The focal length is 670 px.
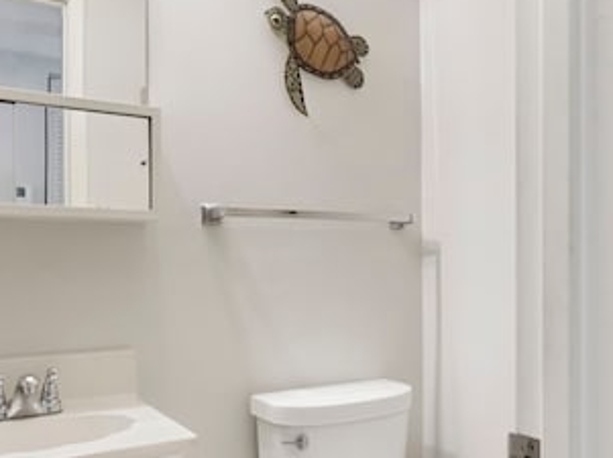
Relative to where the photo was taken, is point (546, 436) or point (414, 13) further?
point (414, 13)

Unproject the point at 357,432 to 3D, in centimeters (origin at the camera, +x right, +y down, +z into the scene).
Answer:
(13, 50, 160)

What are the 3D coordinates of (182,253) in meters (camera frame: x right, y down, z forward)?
(-0.30, 0.06, 1.61)

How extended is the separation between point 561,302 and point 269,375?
4.11 ft

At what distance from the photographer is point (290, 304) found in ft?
5.71

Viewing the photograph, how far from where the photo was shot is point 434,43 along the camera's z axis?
6.40ft

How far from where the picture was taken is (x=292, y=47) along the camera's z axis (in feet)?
5.86

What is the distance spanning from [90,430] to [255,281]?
54 cm

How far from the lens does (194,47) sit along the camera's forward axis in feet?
5.47

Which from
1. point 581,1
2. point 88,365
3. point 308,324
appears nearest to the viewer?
point 581,1

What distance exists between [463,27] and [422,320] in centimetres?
83

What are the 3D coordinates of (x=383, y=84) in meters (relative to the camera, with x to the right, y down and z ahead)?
(0.22, -0.41, 1.94)

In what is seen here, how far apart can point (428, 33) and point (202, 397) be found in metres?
1.21

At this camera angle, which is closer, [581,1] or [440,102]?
[581,1]

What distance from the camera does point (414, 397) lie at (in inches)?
75.7

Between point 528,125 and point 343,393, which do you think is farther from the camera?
point 343,393

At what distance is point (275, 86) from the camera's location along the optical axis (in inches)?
69.7

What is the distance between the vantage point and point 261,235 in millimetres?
1720

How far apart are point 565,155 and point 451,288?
137cm

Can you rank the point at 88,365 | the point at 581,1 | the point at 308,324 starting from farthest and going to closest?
the point at 308,324 > the point at 88,365 > the point at 581,1

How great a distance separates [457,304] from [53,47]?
3.93 ft

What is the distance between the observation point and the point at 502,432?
1.66m

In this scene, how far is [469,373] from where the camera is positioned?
1.79 m
